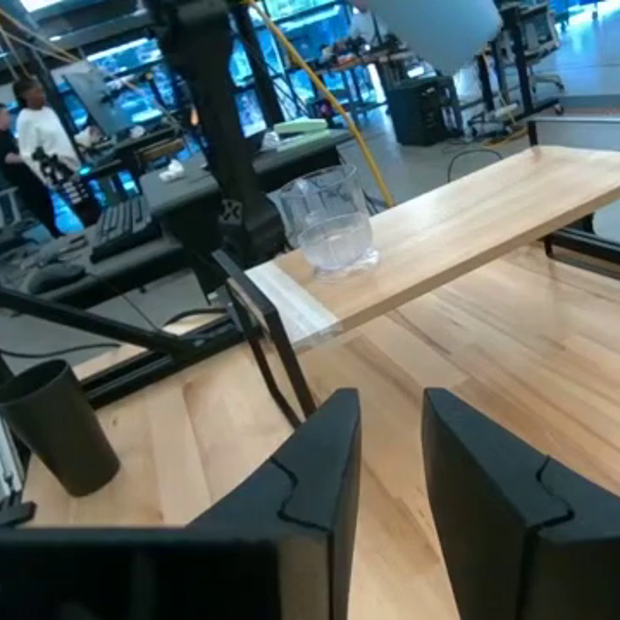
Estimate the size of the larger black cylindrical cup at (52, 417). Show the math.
Physical span ≈ 14.3 cm
Edge pixels: (22, 373), (101, 486)
Span in pixels = √((101 − 22)² + (486 − 373)²) = 138 px
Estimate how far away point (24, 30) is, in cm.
378.5
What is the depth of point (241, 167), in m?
0.696
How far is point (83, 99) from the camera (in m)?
3.166
